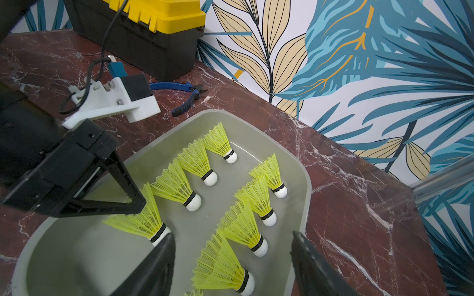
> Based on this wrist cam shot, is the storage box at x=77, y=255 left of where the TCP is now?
yes
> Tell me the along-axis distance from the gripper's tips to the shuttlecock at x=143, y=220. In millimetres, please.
approximately 89 mm
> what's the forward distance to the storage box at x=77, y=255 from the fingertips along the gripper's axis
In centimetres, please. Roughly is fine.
approximately 6 cm
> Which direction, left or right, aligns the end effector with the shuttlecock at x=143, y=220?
left
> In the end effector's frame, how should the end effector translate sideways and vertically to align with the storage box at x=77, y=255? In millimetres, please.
left by 188 mm and down by 111 mm
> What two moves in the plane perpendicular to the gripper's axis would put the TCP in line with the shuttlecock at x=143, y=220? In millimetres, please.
left by 117 mm and down by 88 mm
